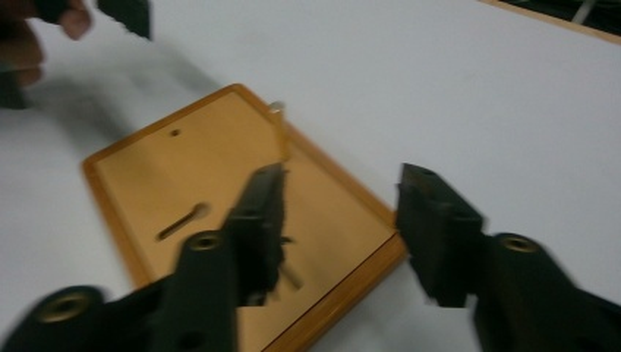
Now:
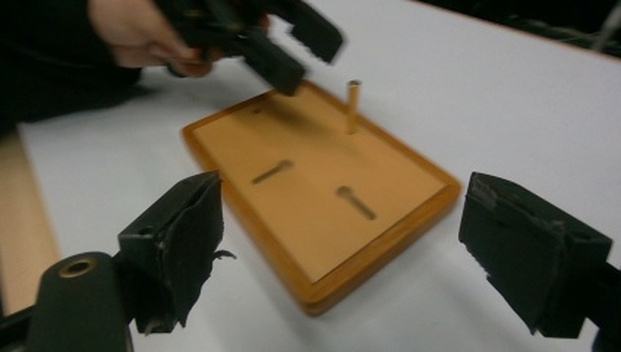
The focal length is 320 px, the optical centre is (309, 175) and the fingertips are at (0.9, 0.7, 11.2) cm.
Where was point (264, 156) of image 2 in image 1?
[177, 198]
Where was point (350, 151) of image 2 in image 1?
[280, 187]
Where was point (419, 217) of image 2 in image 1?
[355, 286]
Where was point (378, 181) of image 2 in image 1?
[311, 230]
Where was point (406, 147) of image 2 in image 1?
[349, 178]
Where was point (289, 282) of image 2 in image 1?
out of view
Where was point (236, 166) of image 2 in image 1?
[141, 214]
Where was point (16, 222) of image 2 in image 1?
out of view
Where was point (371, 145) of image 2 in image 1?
[306, 177]
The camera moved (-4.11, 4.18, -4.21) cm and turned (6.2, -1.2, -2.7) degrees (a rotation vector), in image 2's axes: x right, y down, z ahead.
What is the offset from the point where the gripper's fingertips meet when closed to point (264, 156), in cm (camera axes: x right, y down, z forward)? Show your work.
Match in image 1: (177, 198)
Lens distortion: small
Without the rotation = (177, 198) rotated by (-6.2, 1.2, 2.7) degrees = (181, 227)
Shift in x = 181 − 264 = -83 px
Pixels from centre = 181 − 309 = -128 px
Depth = (focal length × move right − pixels from centre × move ahead) / shift = (320 × (-4.11) − (-128) × (-4.21)) / (-83) = (-1315.2 − 538.88) / (-83) = -1854.08 / (-83) = 22.3 cm
Right of the camera = (x − centre x) × depth / focal length = (264 − 309) × 22.3 / 320 = -3.1 cm
Down from the camera = (y − centre y) × depth / focal length = (156 − 175) × 22.3 / 320 = -1.3 cm
From the fingertips = (right, down, depth) − fingertips = (-3.1, -1.3, 22.3) − (0.9, 0.7, 11.2) = (-4.0, -2.0, 11.1) cm
Between the fingers? no
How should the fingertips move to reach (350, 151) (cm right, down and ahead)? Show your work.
Match in image 1: (280, 187)
Lens distortion: small
Without the rotation = (280, 187) rotated by (-6.2, 1.2, 2.7) degrees = (285, 221)
Shift in y = 221 − 151 = 70 px
Pixels from centre = 221 − 175 = 46 px
Depth = (focal length × move down − pixels from centre × move ahead) / shift = (320 × 4.18 − 46 × (-4.21)) / 70 = (1337.6 − (-193.66)) / 70 = 1531.26 / 70 = 21.9 cm
Right of the camera = (x − centre x) × depth / focal length = (350 − 309) × 21.9 / 320 = 2.8 cm
Down from the camera = (y − centre y) × depth / focal length = (151 − 175) × 21.9 / 320 = -1.6 cm
From the fingertips = (right, down, depth) − fingertips = (2.8, -1.6, 21.9) − (0.9, 0.7, 11.2) = (1.9, -2.3, 10.7) cm
Between the fingers? no
